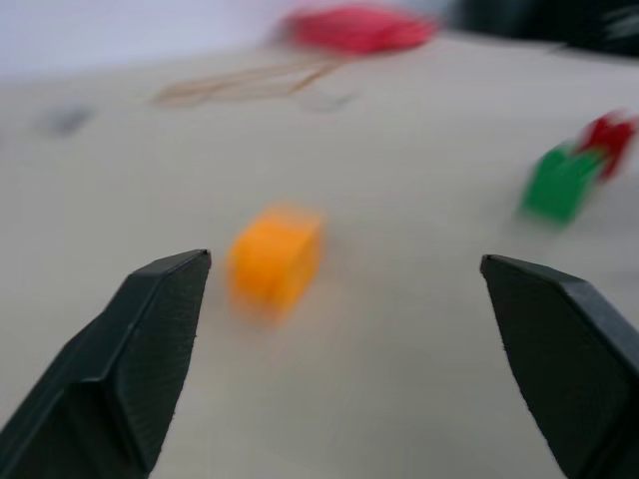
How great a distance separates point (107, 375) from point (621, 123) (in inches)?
14.24

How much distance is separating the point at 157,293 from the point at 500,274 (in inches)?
3.00

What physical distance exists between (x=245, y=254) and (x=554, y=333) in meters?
0.14

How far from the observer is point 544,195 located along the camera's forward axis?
264 millimetres

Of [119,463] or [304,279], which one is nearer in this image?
[119,463]

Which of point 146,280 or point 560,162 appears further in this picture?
point 560,162

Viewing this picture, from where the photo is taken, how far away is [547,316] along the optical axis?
74 mm

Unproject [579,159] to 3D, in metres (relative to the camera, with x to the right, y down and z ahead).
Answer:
(0.170, -0.054, 0.255)

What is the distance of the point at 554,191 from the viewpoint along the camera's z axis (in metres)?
0.26

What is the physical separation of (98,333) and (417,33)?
0.78 m

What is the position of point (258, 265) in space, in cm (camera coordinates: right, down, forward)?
(-2.9, 1.2, 18.5)

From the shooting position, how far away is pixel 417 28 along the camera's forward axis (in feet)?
2.33

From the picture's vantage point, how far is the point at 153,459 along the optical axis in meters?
0.07

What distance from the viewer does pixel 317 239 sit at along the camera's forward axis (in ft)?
0.68

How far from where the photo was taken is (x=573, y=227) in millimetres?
257

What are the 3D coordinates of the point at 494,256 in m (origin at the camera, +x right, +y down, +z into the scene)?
(0.044, 0.004, 0.099)

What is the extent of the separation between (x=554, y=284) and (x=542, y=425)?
27mm

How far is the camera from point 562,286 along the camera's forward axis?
0.07 metres

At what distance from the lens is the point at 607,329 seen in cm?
6.3

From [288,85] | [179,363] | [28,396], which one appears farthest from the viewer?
[288,85]

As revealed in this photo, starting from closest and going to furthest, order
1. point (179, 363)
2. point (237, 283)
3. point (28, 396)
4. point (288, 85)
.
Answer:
point (28, 396), point (179, 363), point (237, 283), point (288, 85)

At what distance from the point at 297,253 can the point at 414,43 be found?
2.178ft

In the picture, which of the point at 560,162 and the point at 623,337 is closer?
the point at 623,337
